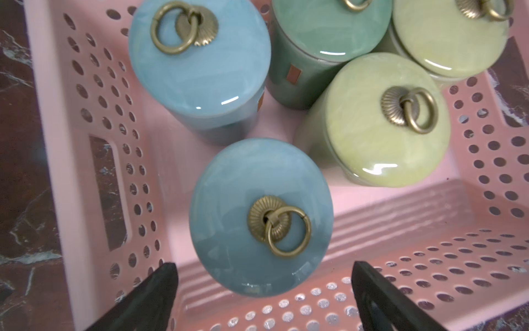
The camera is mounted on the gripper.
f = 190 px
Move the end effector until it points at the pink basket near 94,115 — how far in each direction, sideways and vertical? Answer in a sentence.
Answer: Depth aside, aligning with the pink basket near 94,115 needs a move of 11.0 centimetres to the left and 6.1 centimetres up.
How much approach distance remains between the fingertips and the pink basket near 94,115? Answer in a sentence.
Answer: The remaining forward travel before the fingers are even with the pink basket near 94,115 is 5.9 centimetres.
